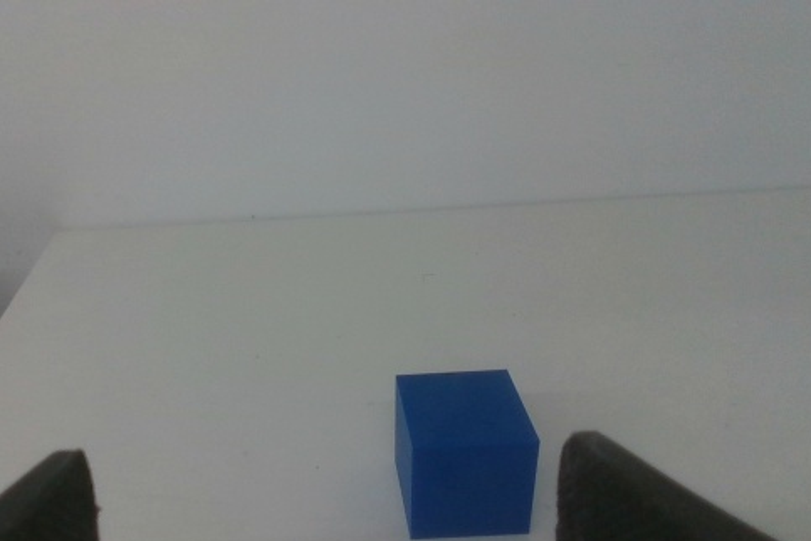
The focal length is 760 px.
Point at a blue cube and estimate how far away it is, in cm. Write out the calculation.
Location: (464, 452)
Endpoints: (464, 371), (471, 536)
Size in pixels = √((471 - 464)² + (536 - 371)²) = 165 px
True size ≈ 6.8 cm
Distance from the camera = focal length × true size / size in pixels = 760 × 6.8 / 165 = 31.3 cm
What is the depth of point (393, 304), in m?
0.498
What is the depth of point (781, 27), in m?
0.571
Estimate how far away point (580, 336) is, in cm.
45.1
